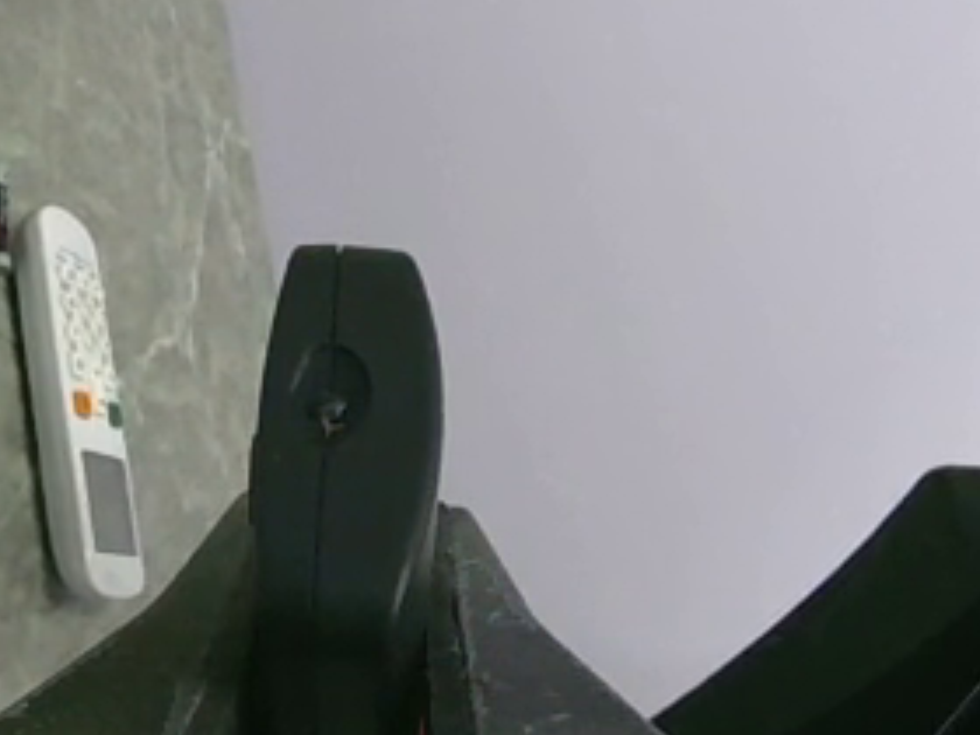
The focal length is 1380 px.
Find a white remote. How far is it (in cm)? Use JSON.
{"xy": [57, 260], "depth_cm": 49.2}
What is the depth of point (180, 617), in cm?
10.7
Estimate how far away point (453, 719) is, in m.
0.088
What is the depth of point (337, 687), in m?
0.102
